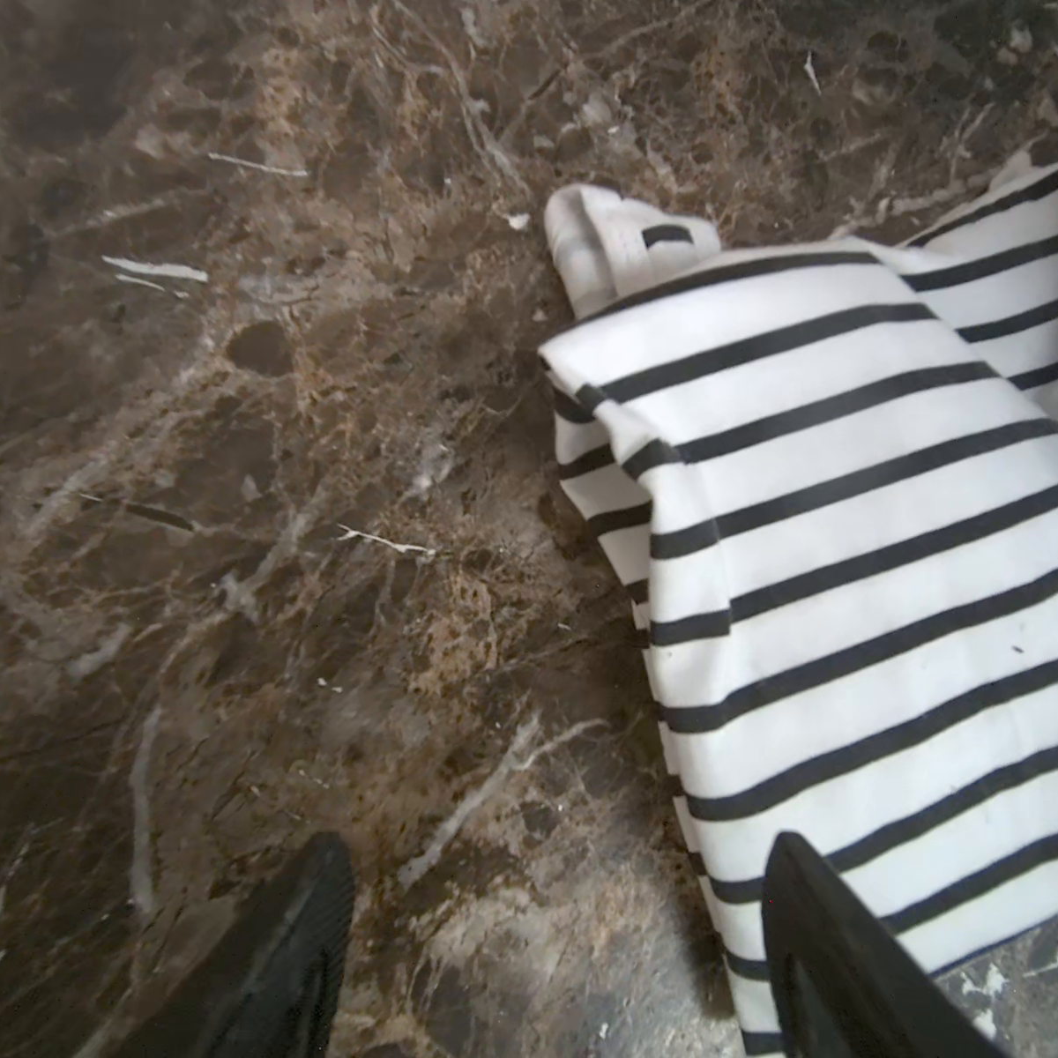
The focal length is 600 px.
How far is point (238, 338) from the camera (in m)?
0.163
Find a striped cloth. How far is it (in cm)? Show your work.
Pixel: (978, 659)
Endpoints: (755, 251), (1056, 911)
Apparent size = sqrt((1056 - 755)**2 + (911 - 251)**2) = 725 px
True size ~ 16.8 cm
Depth = focal length * true size / apparent size = 600 * 16.8 / 725 = 13.9 cm
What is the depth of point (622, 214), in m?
0.175
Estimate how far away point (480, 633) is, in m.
0.157
